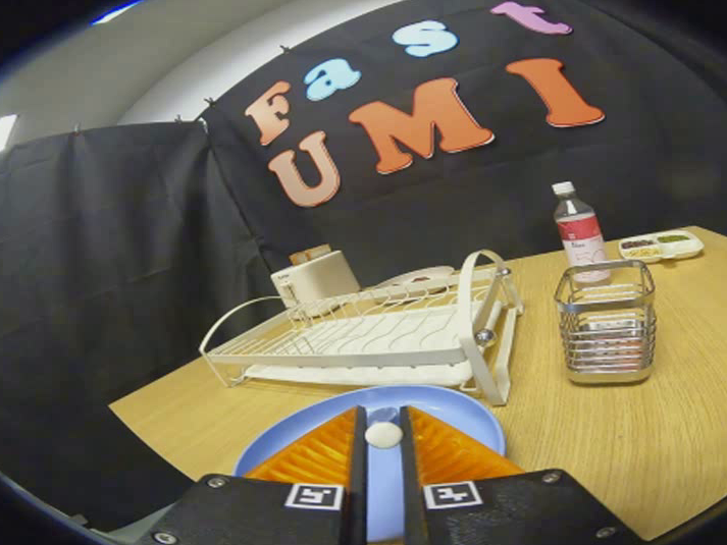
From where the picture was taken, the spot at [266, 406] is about 391 millimetres away.
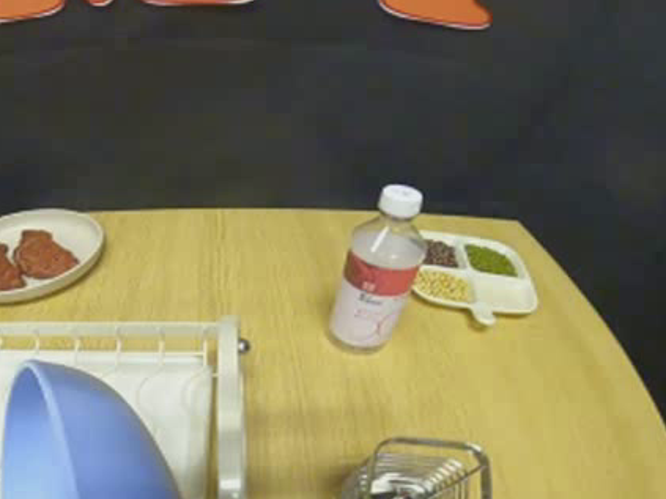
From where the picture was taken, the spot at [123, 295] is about 480 millimetres away.
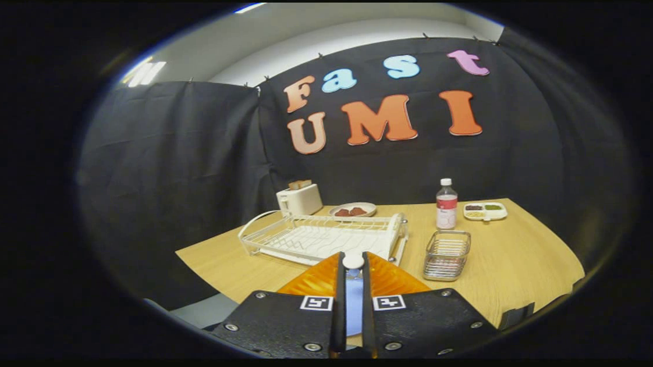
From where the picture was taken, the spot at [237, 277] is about 393 millimetres away.
